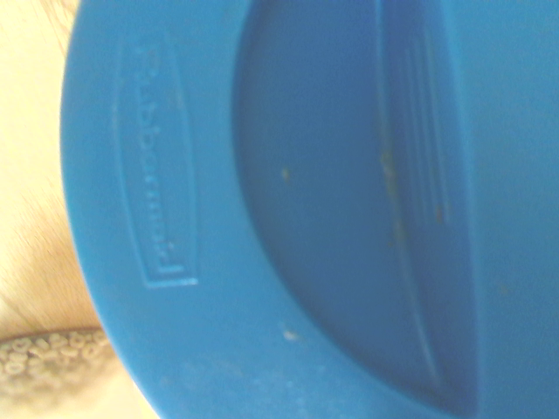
Q1. In three-dimensional space, how far apart are the spot at pixel [38, 352] and the spot at pixel [12, 191]? Give it in centimetres.
A1. roughly 15.2 cm

Q2. How far apart are the spot at pixel [44, 225] and the spot at pixel [0, 293] in real space, point to point? Give it in centimetres.
A2. roughly 8.0 cm

Q3. Guess how far the spot at pixel [12, 191] is from the lens. Give it in centimetres.
A3. roughly 34.7 cm

Q4. How far off is the spot at pixel [24, 263] from the spot at pixel [65, 31]? Give it in centimetres.
A4. roughly 19.3 cm

Q5. Depth of the spot at pixel [24, 263] from the viewer? Give it in centimetres.
A5. roughly 39.7 cm

Q6. Is the distance from the camera to the spot at pixel [3, 169] smaller than the distance from the camera to the spot at pixel [0, 293]? Write 1 for yes and 0 for no.
A6. 1

Q7. In this photo, does the spot at pixel [44, 225] lie less than 80 cm from the point the shot was taken from? Write 1 for yes and 0 for no.
A7. 1

Q8. How far from the camera would you say the spot at pixel [65, 31] is? Give it in centimetres.
A8. roughly 28.3 cm

